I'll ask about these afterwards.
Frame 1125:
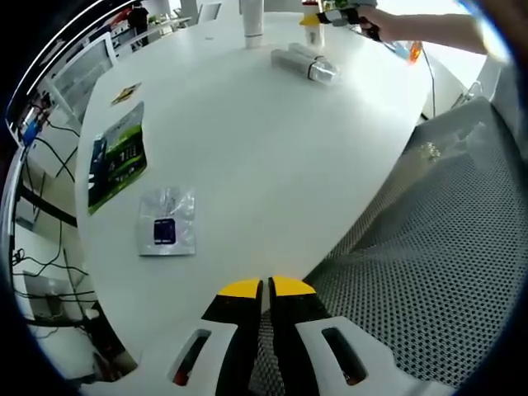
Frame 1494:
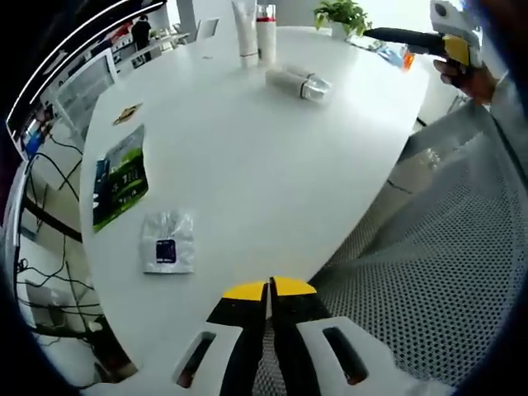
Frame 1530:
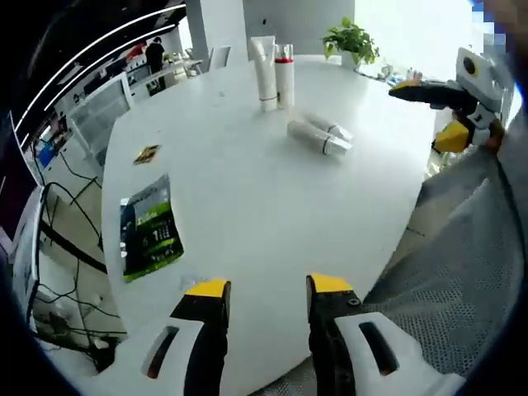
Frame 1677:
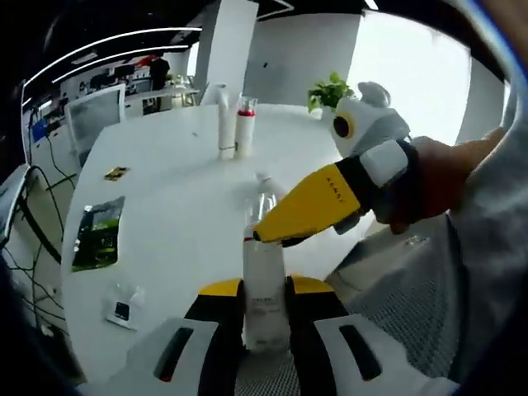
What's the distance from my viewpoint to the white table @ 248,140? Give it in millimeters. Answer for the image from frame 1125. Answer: About 169mm
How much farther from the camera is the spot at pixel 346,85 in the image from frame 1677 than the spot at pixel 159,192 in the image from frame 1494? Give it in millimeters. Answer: 748mm
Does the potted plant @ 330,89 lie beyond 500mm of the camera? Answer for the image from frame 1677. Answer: Yes
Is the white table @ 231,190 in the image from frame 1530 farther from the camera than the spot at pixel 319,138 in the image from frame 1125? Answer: Yes
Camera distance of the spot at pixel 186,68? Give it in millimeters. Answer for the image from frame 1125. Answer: About 251mm
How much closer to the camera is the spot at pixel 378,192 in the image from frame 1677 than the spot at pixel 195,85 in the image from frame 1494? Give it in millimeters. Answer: 202mm
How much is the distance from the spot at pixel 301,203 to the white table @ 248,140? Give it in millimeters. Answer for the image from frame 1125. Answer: About 83mm
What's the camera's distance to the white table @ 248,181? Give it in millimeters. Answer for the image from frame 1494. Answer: About 174mm
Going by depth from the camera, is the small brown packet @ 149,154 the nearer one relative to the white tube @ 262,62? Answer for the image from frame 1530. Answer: No
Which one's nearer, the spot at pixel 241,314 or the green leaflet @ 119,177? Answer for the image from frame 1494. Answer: The spot at pixel 241,314
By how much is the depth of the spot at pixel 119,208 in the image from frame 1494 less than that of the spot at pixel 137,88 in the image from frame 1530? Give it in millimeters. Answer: 1177mm
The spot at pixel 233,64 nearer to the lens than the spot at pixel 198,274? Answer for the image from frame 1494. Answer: No
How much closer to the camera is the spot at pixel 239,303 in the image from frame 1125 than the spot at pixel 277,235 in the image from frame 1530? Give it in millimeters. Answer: 125mm
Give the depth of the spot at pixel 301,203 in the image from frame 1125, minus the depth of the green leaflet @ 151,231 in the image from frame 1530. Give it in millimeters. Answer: -63mm
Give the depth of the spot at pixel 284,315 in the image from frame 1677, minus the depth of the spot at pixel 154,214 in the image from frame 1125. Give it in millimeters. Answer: -52mm
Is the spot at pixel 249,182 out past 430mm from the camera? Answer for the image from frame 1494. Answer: No
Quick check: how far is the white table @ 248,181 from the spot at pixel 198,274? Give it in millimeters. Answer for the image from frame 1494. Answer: About 100mm
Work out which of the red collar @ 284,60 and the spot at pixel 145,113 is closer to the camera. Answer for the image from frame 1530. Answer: The red collar @ 284,60
